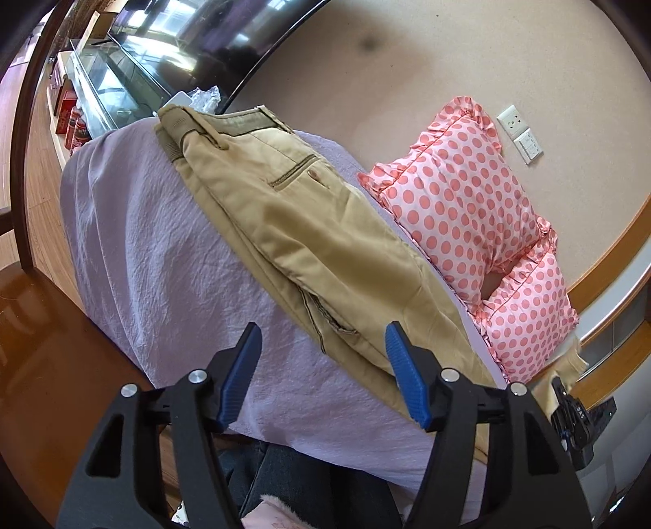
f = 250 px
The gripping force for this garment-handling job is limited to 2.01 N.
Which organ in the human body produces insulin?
The pancreas produces insulin.
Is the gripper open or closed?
The gripper is open.
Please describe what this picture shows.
A wide-angle view shows a pair of khaki trousers laid on a lilac-covered surface beside pink polka-dot pillows, with black gripper jaws with blue pads in the foreground.
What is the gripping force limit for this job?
The gripping force limit is 2.01 N.
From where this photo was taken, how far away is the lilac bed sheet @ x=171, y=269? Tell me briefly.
Roughly 6.1 inches from the viewpoint.
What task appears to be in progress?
The task appears to be handling or folding a pair of khaki trousers.
